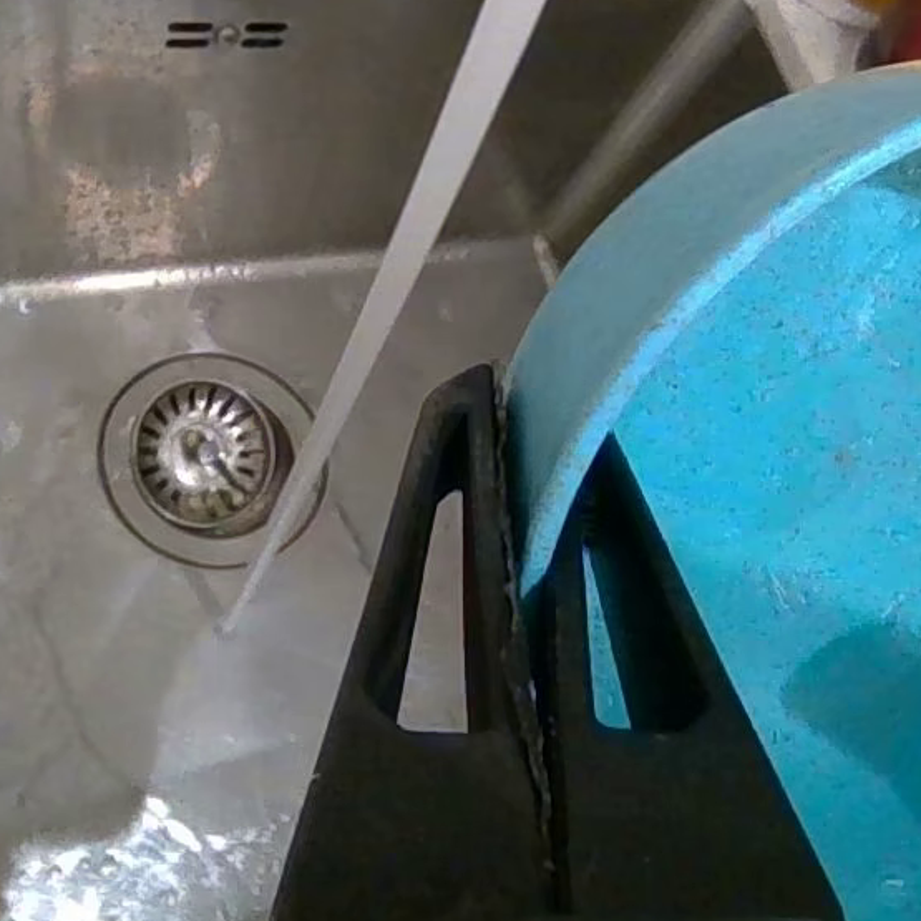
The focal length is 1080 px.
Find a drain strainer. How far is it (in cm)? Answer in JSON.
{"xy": [201, 427], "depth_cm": 56.6}
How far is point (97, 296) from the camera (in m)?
0.563
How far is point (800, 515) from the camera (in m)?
0.188
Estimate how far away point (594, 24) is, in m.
0.475
